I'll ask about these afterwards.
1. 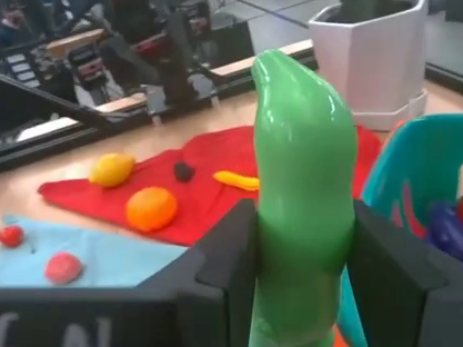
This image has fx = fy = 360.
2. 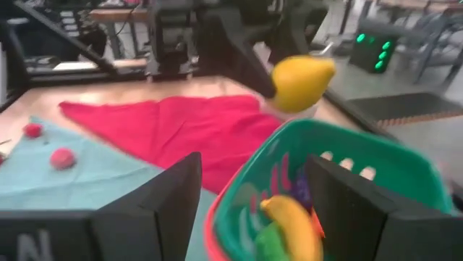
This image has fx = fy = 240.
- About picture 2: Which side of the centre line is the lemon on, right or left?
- Right.
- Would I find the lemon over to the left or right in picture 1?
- Left.
